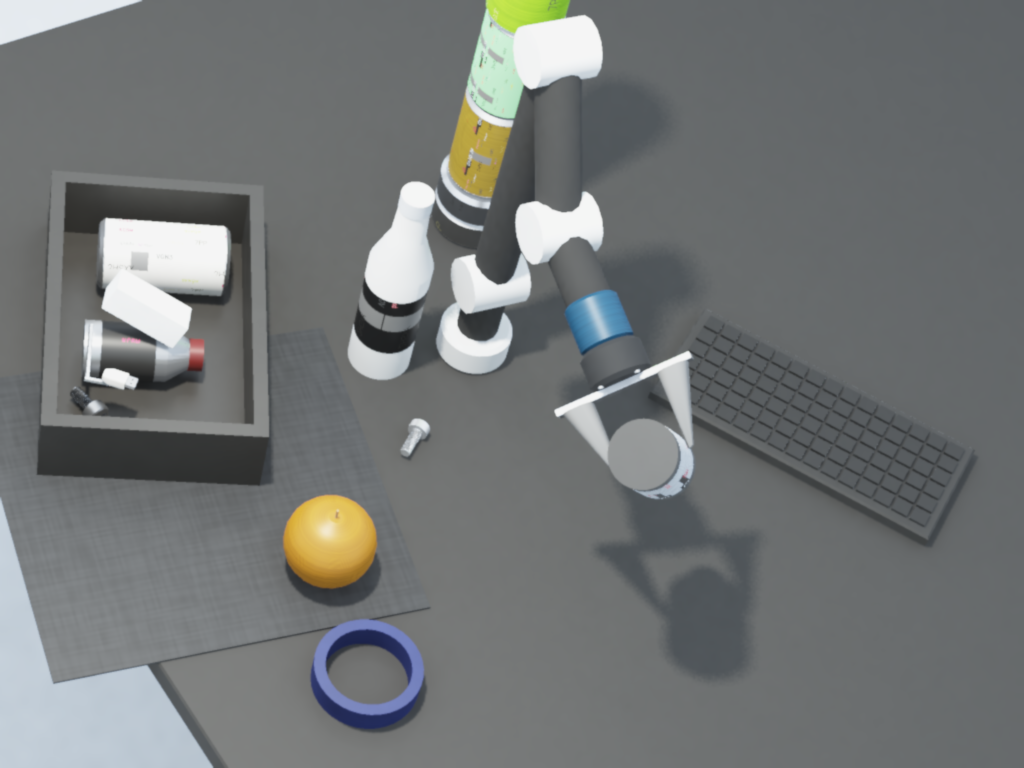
Give me the depth of the bottle near x=651, y=459. Report lengths in m. Leave out the unit.
2.09
The bottle near x=651, y=459 width, in m? Leave out the unit.
0.06
How wide should I open the fingers to get around the can near x=165, y=255, in m? Leave out the unit.
0.06
